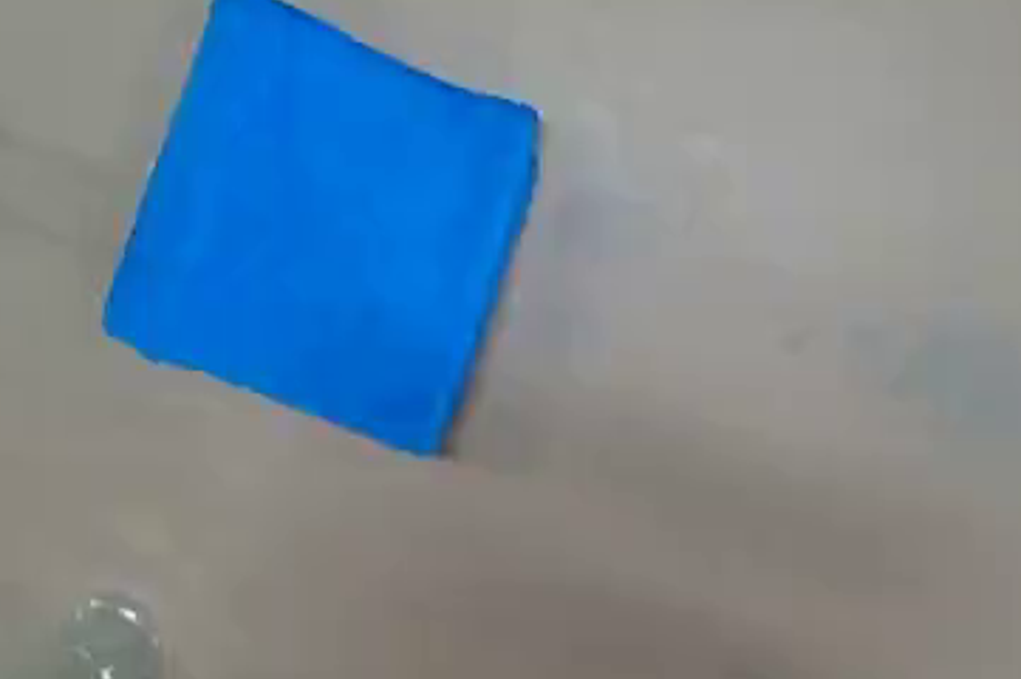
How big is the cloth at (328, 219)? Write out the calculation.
Physical span ≈ 17.8 cm
Endpoints: (159, 158), (499, 281)
Span in the image = √((499 − 159)² + (281 − 158)²) = 362 px
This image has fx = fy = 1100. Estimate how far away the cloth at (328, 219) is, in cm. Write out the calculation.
Depth = focal length × physical span ÷ span in the image = 1100 × 17.8 ÷ 362 = 54.1 cm
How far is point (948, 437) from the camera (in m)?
0.580
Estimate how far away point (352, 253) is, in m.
0.547
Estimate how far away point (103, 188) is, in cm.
57.7
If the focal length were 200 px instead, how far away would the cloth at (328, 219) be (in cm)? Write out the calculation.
Depth = focal length × physical span ÷ span in the image = 200 × 17.8 ÷ 362 = 9.8 cm
